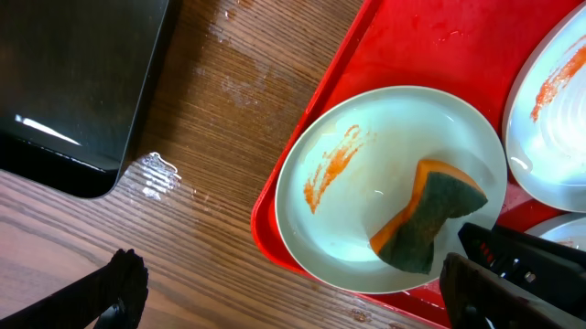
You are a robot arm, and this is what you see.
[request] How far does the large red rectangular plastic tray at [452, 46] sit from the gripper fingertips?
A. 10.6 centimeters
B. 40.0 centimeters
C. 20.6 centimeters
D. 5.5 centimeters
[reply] C.
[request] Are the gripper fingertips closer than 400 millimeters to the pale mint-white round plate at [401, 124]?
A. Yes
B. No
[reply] A.
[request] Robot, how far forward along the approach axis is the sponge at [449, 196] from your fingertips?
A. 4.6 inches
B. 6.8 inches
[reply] A.
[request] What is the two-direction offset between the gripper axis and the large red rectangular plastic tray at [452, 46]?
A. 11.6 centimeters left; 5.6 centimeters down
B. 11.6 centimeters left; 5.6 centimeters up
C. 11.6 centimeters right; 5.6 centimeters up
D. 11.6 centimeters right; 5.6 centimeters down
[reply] C.
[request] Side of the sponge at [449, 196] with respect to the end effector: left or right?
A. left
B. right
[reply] B.
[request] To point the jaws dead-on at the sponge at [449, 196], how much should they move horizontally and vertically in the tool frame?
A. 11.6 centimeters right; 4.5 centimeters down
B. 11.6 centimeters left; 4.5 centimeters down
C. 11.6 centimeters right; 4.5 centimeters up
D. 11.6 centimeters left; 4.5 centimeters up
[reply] A.
